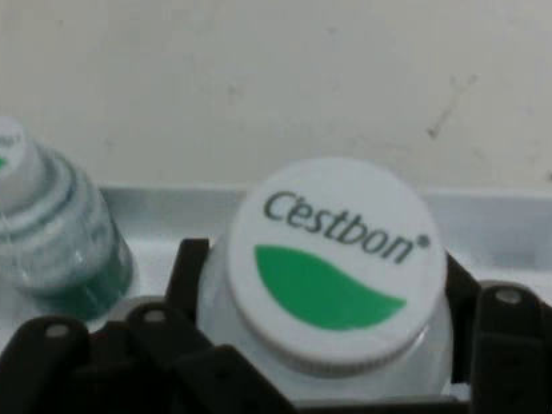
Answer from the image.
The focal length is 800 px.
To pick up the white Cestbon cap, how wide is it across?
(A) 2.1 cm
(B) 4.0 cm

B

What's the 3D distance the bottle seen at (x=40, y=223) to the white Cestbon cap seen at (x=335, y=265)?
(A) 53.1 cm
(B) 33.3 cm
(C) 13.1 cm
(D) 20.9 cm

D

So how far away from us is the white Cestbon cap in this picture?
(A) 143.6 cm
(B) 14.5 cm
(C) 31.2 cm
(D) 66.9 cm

B

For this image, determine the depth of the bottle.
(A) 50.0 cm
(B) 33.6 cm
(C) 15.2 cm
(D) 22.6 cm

B

